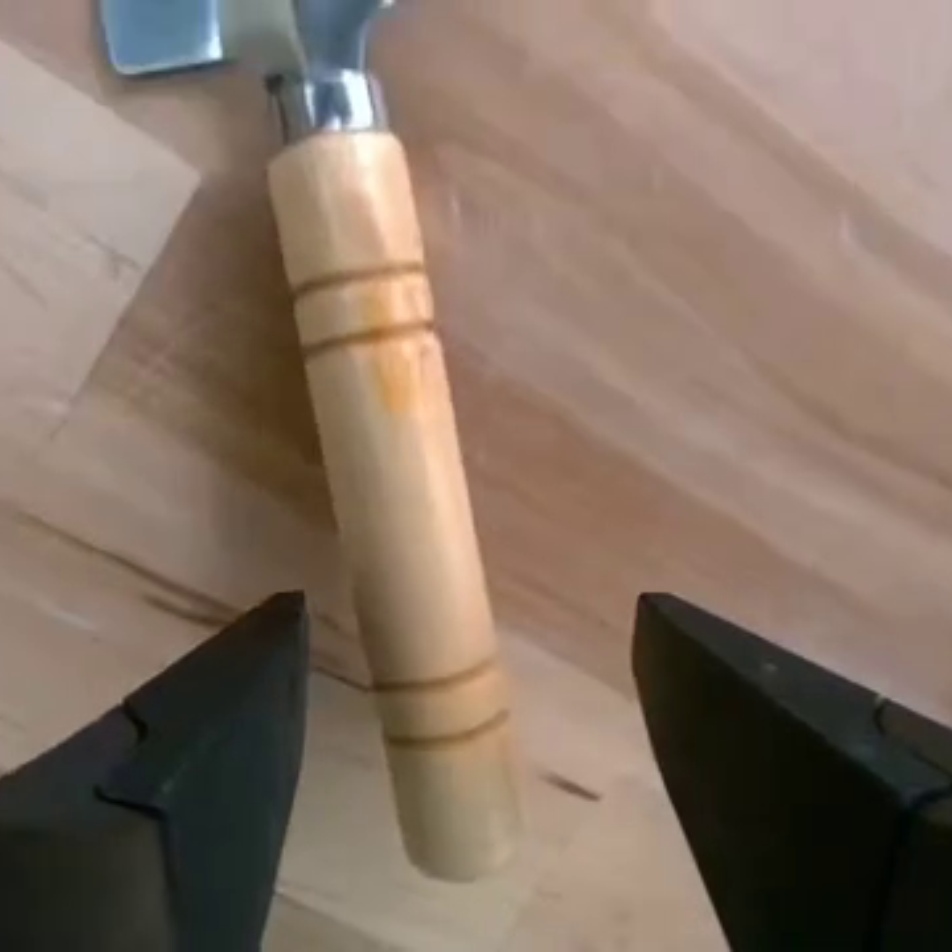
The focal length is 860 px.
Relative to my fingertips, how far to the side is the trowel handle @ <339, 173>? Say it as you would aloud. Two centimetres to the left
Looking at the wrist camera feed, what's the up/down separation between the trowel handle and the gripper's pointing line? Say it as you would aloud. Five centimetres up
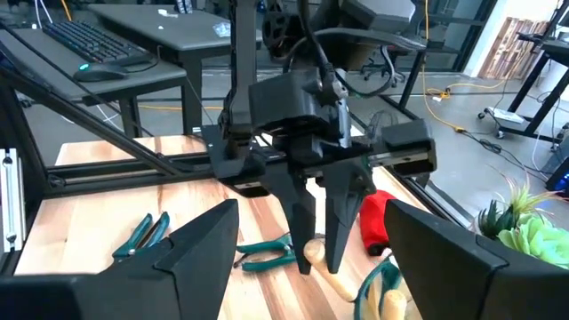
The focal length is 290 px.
Looking at the wrist camera feed, what's the up/down separation between the wooden handle @ <315, 250> and the gripper's pointing line? Say it as you would aloud. Eight centimetres down
